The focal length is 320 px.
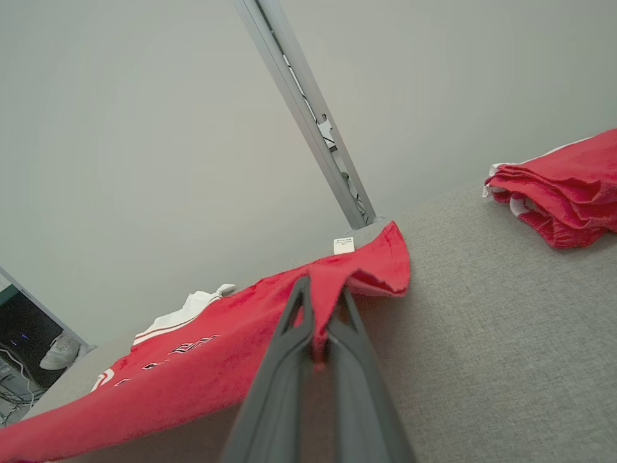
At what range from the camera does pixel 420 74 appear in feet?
1.901

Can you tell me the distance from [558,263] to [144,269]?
0.882 meters

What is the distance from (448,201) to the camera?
1.266 feet

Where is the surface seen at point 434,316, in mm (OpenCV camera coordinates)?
(97, 65, 241)

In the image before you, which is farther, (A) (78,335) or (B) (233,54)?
(A) (78,335)

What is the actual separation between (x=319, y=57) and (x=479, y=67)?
0.292 meters

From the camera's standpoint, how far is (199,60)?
0.603m

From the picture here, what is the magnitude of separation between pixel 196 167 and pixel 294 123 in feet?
0.788

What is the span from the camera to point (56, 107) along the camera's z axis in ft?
2.137

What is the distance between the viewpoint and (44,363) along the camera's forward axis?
118.8 centimetres

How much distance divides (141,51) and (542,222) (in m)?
0.699

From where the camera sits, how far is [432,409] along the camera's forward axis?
18.8cm

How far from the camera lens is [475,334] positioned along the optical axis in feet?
0.700

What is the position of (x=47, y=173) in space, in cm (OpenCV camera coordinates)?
(-60.0, -13.4, 72.7)

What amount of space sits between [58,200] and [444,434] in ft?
3.006

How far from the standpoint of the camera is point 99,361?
0.569 metres

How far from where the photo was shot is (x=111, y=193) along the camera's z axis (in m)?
0.748

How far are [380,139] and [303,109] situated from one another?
16.8 centimetres

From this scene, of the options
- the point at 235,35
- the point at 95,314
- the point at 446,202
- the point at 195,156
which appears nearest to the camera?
the point at 446,202

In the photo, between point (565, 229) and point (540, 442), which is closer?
point (540, 442)

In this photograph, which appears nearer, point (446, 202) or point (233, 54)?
point (446, 202)

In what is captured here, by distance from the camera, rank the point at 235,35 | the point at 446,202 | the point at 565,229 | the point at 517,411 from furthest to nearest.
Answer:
the point at 235,35, the point at 446,202, the point at 565,229, the point at 517,411

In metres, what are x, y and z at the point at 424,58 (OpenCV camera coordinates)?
(0.211, -0.314, 0.566)
